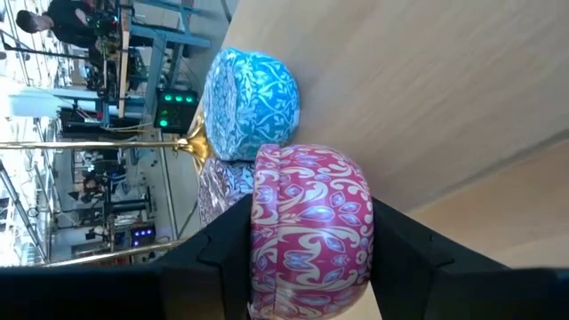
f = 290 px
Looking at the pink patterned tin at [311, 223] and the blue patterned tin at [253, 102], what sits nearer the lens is the pink patterned tin.
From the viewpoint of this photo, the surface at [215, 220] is 8.1 centimeters away.
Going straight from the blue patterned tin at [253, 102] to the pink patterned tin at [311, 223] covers 7.7 centimeters.
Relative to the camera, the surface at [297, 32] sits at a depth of 16.0 centimeters.
